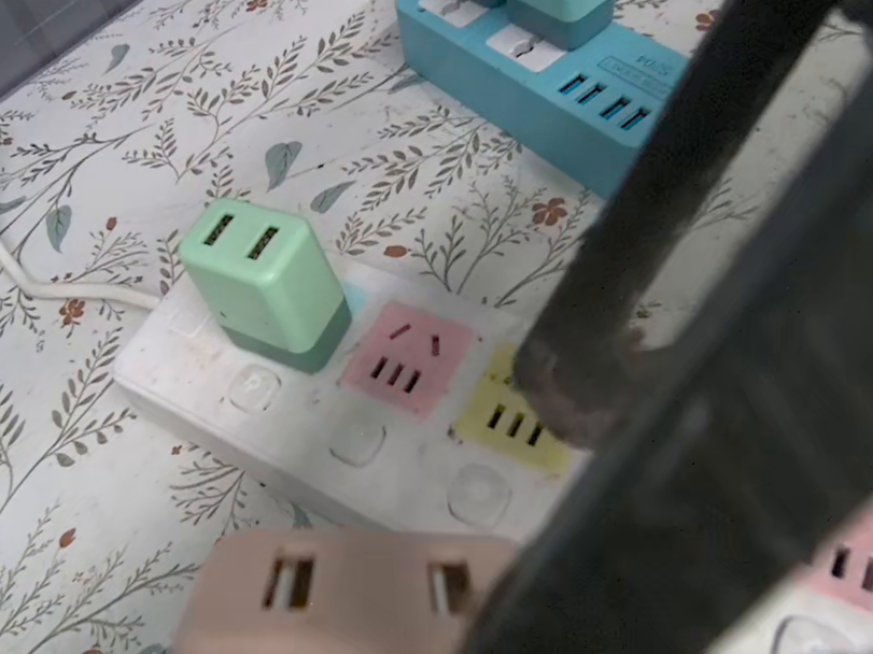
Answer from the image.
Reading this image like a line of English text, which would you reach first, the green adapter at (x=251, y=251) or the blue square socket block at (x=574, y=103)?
The green adapter.
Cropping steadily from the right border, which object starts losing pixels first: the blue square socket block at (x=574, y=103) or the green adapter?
The blue square socket block.
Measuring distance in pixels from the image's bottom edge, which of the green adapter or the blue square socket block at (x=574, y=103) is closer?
The green adapter.
